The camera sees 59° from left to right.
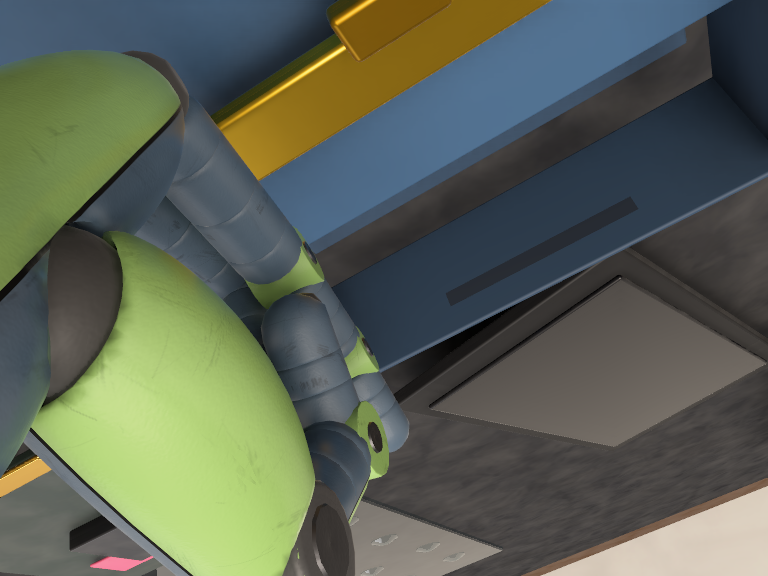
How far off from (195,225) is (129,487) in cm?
7.6

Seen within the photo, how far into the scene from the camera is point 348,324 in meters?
0.18

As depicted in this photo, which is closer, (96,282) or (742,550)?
(96,282)

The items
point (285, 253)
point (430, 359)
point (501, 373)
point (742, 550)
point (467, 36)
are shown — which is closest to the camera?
point (285, 253)

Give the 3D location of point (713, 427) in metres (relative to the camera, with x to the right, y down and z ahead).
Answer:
(0.436, 0.185, 0.898)

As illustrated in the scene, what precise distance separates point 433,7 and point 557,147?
0.21 m

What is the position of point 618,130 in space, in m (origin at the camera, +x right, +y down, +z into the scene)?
(0.113, -0.076, 0.326)

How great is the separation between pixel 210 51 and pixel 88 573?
64.8 centimetres

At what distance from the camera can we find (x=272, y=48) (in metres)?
0.20

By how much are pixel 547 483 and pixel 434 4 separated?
822 millimetres

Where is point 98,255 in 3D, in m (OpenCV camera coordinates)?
(-0.033, -0.004, 0.079)

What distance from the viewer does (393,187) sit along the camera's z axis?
26.5 centimetres

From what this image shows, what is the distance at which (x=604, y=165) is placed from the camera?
0.32m

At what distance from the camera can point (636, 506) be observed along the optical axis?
1159 mm

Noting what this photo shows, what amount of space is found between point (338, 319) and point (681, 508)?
1311 millimetres

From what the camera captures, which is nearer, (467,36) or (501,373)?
(467,36)

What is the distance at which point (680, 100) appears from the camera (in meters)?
0.32

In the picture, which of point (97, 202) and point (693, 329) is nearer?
point (97, 202)

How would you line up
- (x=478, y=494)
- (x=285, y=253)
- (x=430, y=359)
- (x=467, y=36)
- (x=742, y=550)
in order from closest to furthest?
(x=285, y=253) < (x=467, y=36) < (x=430, y=359) < (x=478, y=494) < (x=742, y=550)

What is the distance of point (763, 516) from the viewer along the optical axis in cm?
186.2

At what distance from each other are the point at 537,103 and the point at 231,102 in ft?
0.38

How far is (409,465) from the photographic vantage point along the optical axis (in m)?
0.70

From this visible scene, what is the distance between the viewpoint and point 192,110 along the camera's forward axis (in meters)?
0.13
